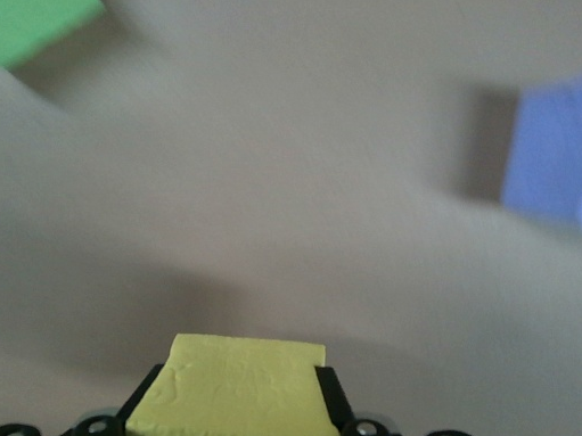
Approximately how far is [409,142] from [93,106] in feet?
0.527

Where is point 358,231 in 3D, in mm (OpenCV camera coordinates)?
(35, 7, 235)

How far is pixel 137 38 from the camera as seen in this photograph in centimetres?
21.5

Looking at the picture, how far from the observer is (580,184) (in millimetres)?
174

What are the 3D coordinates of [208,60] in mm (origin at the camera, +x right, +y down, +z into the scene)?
(-41, -77, 219)

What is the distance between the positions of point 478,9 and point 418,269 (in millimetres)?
133

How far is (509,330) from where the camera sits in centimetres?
24.8

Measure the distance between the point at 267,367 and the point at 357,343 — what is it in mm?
113

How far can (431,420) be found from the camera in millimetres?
253

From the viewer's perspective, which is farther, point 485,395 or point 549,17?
point 485,395

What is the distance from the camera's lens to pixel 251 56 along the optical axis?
0.220 meters

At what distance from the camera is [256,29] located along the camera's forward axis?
0.716 feet

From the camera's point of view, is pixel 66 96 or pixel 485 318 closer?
pixel 66 96

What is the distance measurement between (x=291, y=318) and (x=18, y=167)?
0.530 feet

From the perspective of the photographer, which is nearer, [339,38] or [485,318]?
[339,38]

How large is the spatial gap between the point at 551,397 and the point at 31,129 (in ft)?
1.051

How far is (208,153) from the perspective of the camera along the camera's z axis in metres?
0.225

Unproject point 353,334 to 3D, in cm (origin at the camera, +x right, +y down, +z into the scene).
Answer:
(3.4, 6.4, 24.2)

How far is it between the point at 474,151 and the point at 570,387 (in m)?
0.149

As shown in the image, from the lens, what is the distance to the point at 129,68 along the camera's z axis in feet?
0.710

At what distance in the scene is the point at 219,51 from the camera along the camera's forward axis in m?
0.219
